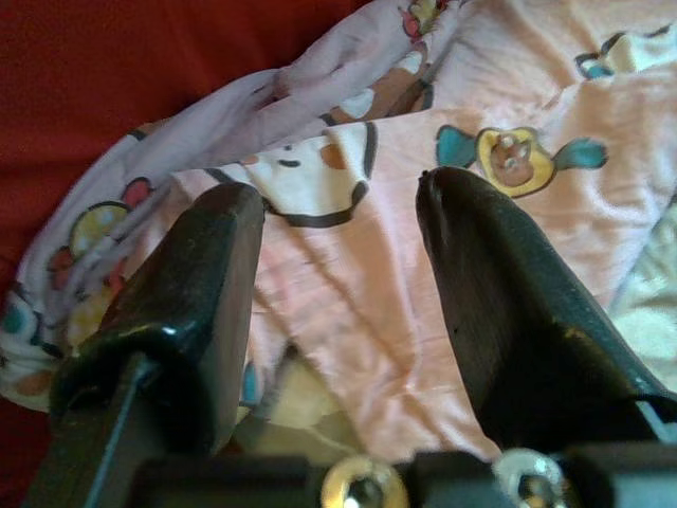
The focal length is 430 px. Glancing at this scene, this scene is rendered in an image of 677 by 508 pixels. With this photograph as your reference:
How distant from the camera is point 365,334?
12.56 inches

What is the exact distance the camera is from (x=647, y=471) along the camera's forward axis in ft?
0.16

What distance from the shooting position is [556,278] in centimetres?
6.0

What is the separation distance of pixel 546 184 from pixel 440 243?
0.30 m

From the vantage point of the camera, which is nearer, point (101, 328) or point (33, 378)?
point (101, 328)

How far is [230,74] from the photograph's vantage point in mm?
454

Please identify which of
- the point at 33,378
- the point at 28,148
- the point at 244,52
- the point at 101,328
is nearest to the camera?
the point at 101,328

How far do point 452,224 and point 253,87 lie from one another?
1.417 ft

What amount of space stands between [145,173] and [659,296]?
462mm

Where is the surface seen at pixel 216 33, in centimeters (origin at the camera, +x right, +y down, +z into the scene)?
(-11.0, -20.1, 39.0)

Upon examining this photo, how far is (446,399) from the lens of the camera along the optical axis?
28.4 centimetres

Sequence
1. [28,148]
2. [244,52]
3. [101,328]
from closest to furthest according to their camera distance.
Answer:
[101,328], [28,148], [244,52]

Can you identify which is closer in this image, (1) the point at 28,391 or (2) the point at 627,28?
(1) the point at 28,391

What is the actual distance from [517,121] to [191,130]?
31.2 cm

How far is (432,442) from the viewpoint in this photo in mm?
271

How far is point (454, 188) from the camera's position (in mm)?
83

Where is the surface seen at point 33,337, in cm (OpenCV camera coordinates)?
(-26.3, 7.6, 36.9)

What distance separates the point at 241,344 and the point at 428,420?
0.775 ft

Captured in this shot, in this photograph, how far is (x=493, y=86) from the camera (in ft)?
1.46

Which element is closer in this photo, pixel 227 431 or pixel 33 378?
pixel 227 431

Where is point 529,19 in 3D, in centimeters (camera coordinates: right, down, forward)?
(23.5, -27.7, 50.4)

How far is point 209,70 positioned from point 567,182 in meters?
0.35

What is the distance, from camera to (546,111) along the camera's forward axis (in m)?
0.39
